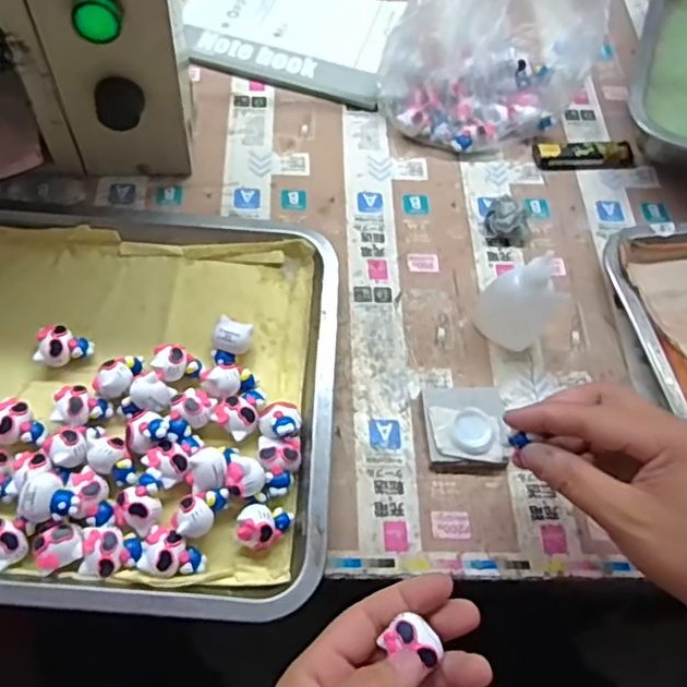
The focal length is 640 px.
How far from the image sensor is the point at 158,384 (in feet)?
1.261

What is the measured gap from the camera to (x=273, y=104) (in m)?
0.535

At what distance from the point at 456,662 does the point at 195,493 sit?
0.521 feet

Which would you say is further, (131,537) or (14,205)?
(14,205)

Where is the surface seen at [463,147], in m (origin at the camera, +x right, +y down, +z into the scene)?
(0.096, -0.158, 0.522)

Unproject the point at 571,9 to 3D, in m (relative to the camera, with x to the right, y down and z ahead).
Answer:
(0.221, -0.327, 0.635)

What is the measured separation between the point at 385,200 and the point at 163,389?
0.230 metres

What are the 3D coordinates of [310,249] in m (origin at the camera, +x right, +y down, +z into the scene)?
(-0.024, -0.066, 0.448)

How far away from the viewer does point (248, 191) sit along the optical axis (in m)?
0.490

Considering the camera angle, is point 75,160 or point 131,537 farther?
point 75,160

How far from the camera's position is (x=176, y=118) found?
43.5cm

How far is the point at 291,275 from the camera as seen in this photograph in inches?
17.79

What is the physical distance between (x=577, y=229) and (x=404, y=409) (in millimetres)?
213

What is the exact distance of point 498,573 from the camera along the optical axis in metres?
0.381

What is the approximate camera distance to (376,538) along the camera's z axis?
38.0cm

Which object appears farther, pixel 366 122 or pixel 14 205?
pixel 366 122

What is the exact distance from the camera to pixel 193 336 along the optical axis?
42.3 centimetres

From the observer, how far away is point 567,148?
0.535 meters

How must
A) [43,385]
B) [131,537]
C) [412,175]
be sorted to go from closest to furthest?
[131,537] < [43,385] < [412,175]

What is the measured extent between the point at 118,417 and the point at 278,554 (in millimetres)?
128

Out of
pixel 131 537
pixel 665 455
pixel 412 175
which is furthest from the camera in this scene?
pixel 412 175

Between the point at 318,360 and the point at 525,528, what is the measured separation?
0.524 ft

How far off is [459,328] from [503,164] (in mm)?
165
